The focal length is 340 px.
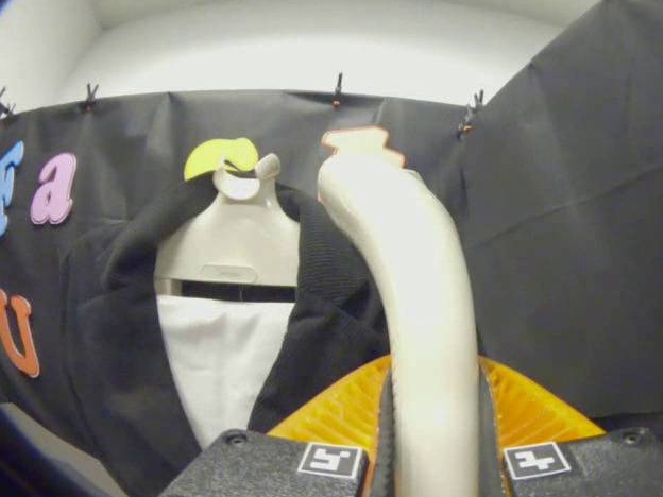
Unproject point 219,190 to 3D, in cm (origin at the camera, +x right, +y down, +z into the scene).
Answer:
(-11.0, -5.8, 30.9)

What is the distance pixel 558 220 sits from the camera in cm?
45.9

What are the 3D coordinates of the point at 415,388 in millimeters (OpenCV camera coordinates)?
(24, 54, 103)

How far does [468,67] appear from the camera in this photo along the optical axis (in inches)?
38.69

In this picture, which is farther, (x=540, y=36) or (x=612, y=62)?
(x=540, y=36)

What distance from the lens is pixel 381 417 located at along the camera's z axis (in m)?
0.097

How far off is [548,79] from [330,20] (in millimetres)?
951

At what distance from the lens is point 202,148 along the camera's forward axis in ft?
2.520

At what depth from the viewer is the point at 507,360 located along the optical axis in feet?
1.813

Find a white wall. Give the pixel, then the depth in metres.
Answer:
(306, 45), 0.968 metres

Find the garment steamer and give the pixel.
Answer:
[418,331]

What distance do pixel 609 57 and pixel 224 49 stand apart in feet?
3.728

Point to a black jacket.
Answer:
(115, 353)

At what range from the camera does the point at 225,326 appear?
25.8 cm

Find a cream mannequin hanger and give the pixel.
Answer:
(232, 241)

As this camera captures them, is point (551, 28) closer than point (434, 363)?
No

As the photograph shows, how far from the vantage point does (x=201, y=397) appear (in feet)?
0.774

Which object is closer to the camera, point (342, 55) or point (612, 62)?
point (612, 62)

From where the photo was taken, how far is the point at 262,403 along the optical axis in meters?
0.222

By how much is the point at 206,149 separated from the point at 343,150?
1.134 feet

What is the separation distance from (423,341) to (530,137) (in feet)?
2.017
